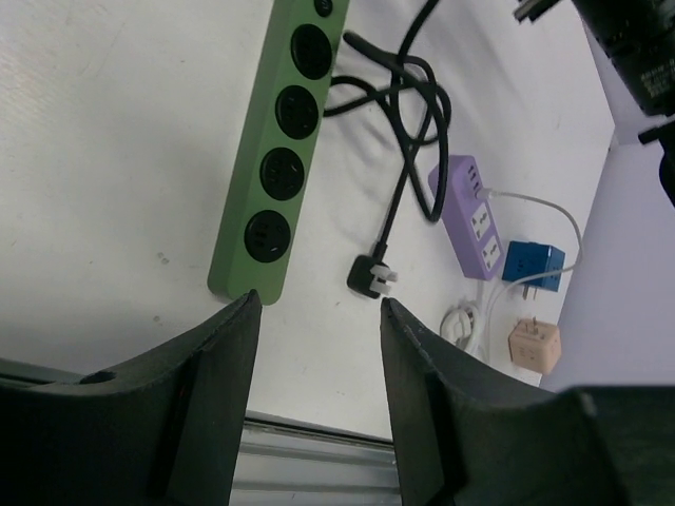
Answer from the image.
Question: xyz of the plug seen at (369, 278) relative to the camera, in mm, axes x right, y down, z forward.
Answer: (32, 22, 391)

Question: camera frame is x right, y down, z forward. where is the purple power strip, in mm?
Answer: (145, -41, 454)

